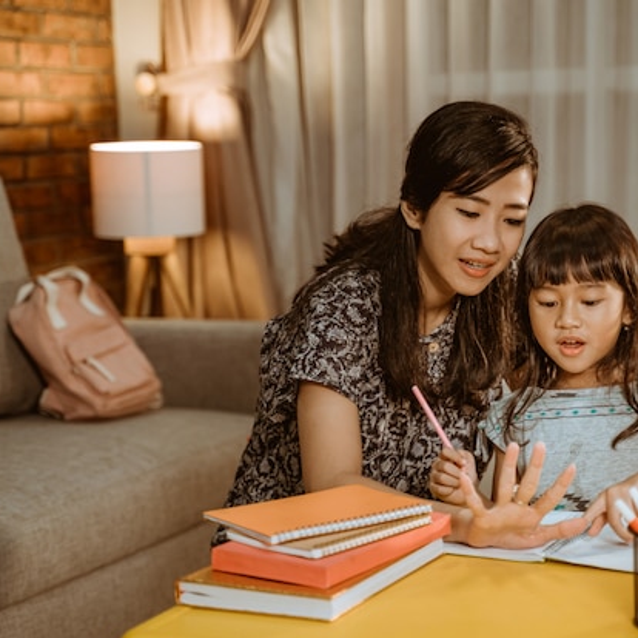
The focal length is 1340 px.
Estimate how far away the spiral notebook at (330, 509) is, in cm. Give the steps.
Edges: (203, 515), (430, 505)
Actual span ≈ 25.2 cm
Span in pixels = √((430 − 203)² + (515 − 505)²) = 227 px
Distance = focal length × actual span / span in pixels = 1340 × 25.2 / 227 = 148.8 cm
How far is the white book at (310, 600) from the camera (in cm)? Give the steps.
Edges: (177, 585), (443, 553)
Actual span ≈ 28.2 cm
Span in pixels = √((443 − 177)² + (585 − 553)²) = 268 px
Distance = focal length × actual span / span in pixels = 1340 × 28.2 / 268 = 141.0 cm
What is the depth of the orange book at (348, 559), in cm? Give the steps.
Edges: (210, 566), (449, 532)
Actual span ≈ 25.6 cm
Span in pixels = √((449 − 210)² + (566 − 532)²) = 241 px
Distance = focal length × actual span / span in pixels = 1340 × 25.6 / 241 = 142.3 cm
